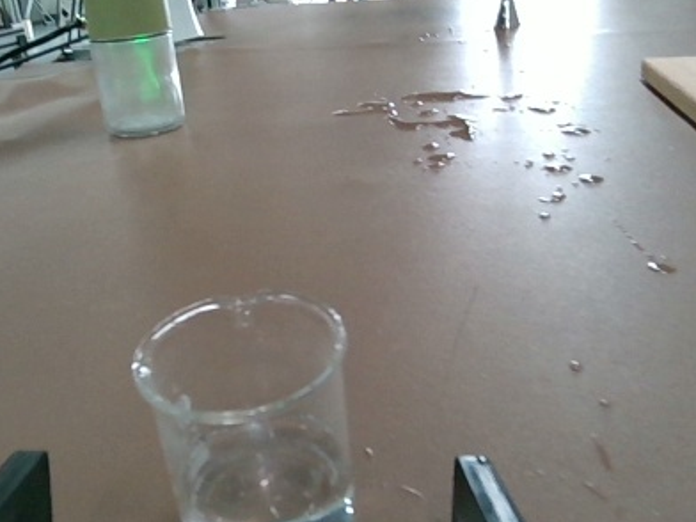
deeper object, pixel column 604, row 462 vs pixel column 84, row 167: pixel column 84, row 167
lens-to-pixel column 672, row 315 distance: 27 cm
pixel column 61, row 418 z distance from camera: 24 cm
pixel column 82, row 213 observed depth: 42 cm
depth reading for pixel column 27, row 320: 30 cm
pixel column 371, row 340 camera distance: 27 cm
